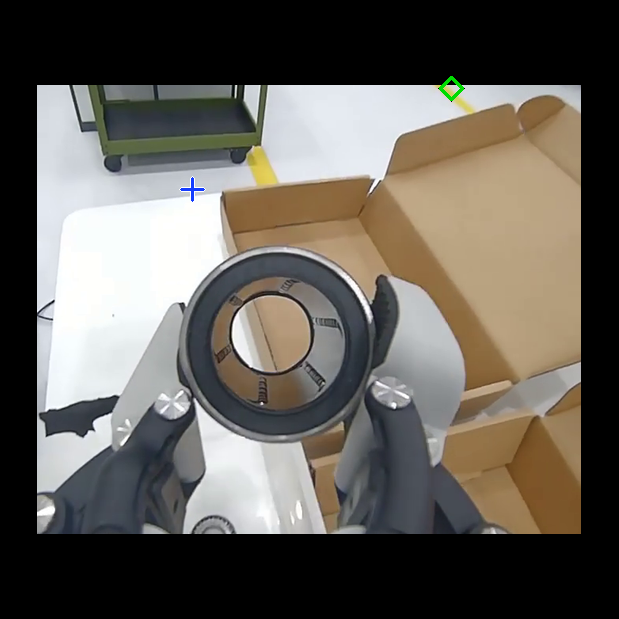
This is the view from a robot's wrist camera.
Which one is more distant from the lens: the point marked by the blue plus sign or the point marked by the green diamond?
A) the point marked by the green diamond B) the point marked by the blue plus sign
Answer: A) the point marked by the green diamond
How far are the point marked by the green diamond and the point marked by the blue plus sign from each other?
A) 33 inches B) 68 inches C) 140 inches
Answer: B) 68 inches
